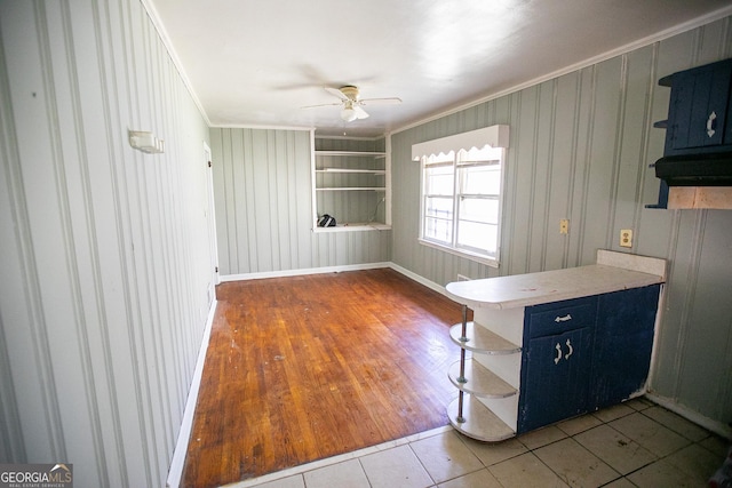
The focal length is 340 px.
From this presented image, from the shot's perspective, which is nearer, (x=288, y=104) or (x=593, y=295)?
(x=593, y=295)

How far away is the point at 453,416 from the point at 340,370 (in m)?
1.03

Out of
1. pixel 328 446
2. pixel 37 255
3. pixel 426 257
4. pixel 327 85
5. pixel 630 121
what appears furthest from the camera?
pixel 426 257

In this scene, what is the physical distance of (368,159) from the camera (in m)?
6.44

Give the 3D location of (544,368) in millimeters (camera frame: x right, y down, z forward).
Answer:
(1031, 718, 1982)

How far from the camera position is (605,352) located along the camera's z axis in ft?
7.09

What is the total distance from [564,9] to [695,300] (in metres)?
1.88

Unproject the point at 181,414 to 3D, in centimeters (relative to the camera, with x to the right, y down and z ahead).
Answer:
(-110, 101, 205)

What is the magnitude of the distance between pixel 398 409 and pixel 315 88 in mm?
2862

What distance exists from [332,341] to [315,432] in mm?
1290

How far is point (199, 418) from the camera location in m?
2.26

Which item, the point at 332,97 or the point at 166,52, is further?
the point at 332,97

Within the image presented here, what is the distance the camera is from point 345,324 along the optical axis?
150 inches

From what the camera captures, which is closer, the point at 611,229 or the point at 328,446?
the point at 328,446

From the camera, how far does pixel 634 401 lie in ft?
7.70

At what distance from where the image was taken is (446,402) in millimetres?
2375

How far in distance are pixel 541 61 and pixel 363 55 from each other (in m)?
1.36

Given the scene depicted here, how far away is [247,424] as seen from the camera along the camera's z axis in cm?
220

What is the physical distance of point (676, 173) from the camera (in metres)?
1.87

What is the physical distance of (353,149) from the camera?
647 cm

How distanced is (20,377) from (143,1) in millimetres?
1789

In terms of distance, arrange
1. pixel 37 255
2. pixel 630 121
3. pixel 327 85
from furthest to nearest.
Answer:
pixel 327 85 > pixel 630 121 > pixel 37 255

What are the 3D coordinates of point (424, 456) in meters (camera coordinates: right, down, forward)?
(0.33, 1.18, 1.92)
